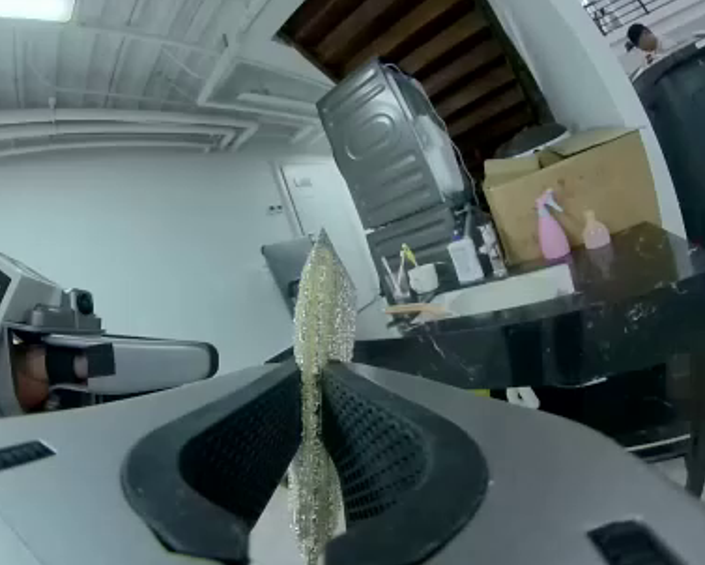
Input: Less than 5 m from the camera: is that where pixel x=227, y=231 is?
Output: yes
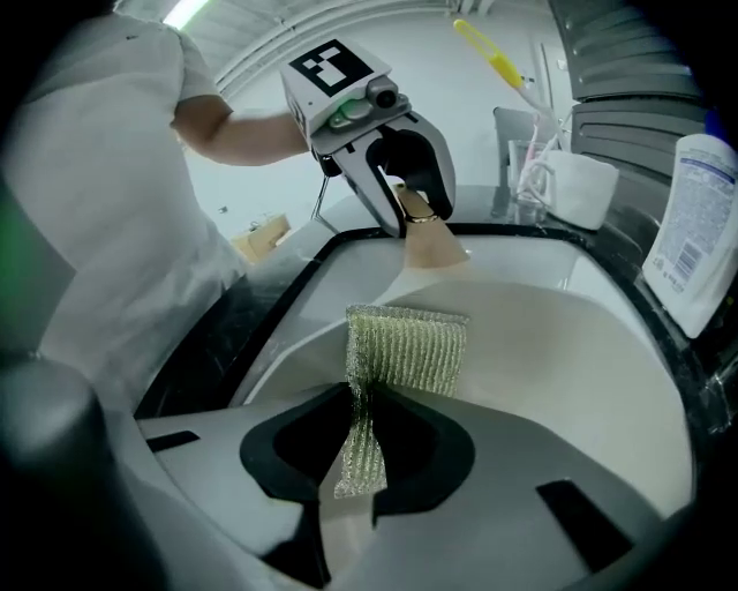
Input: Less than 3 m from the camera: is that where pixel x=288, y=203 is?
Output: yes
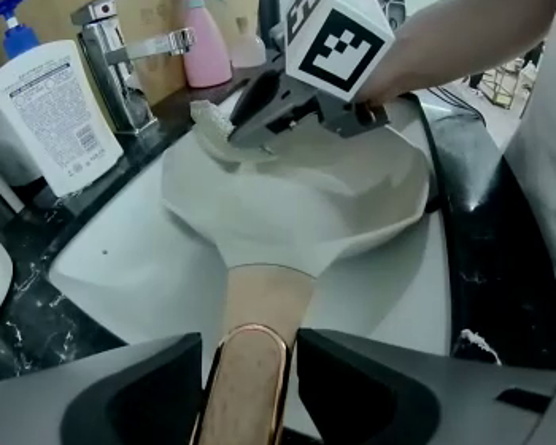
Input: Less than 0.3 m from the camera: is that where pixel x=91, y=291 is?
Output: yes
